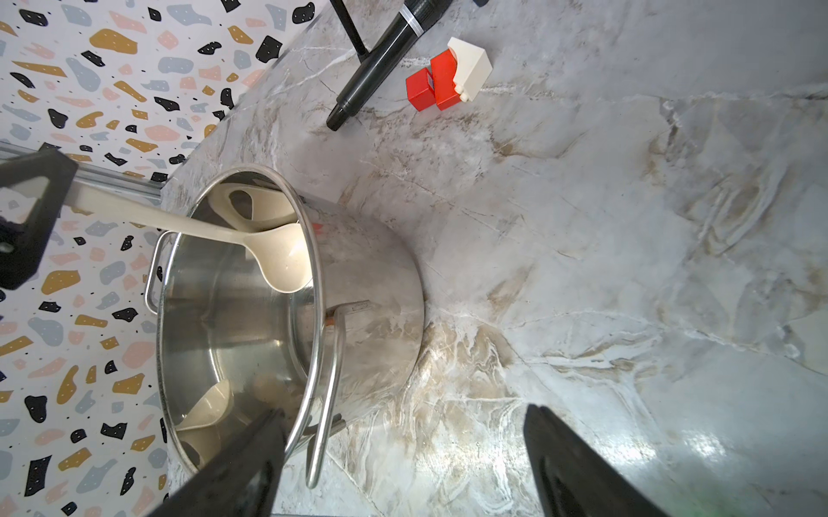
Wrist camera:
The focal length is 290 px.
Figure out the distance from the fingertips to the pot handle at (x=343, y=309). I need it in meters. About 0.124 m.
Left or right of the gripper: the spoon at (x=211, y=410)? Left.
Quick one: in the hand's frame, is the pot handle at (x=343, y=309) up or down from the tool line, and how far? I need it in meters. Down 0.037 m.
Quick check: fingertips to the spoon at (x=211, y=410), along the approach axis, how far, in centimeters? About 14.6 cm.
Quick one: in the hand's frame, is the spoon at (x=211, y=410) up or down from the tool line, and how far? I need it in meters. Down 0.190 m.
